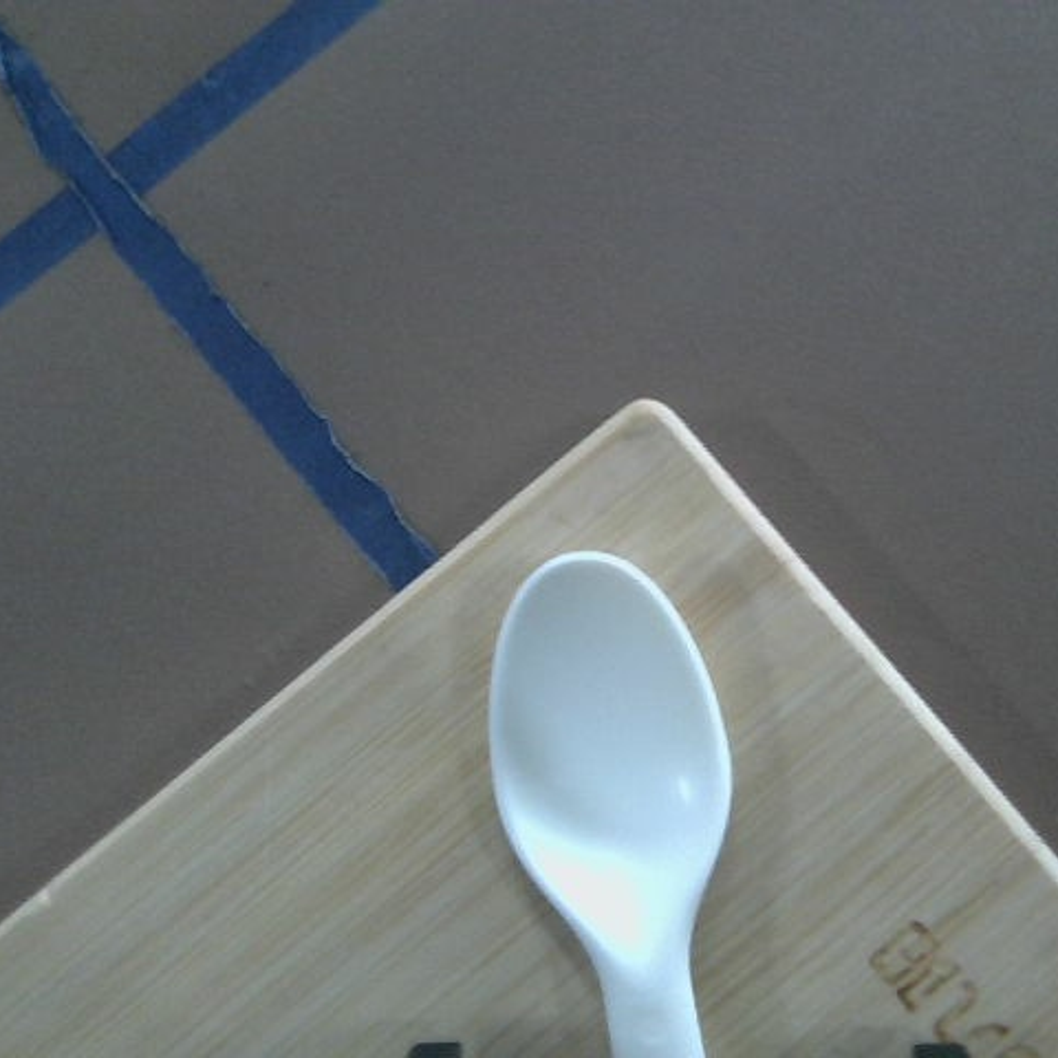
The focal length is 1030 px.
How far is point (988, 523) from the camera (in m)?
0.172
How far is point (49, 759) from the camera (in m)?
0.174
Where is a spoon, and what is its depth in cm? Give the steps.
Location: (611, 770)
Endpoints: (499, 804), (728, 804)
Span in the image = 728 - 499 = 229 px
Physical span ≈ 3.3 cm
Depth = focal length × physical span / span in the image = 1030 × 3.3 / 229 = 14.8 cm
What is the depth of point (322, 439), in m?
0.175
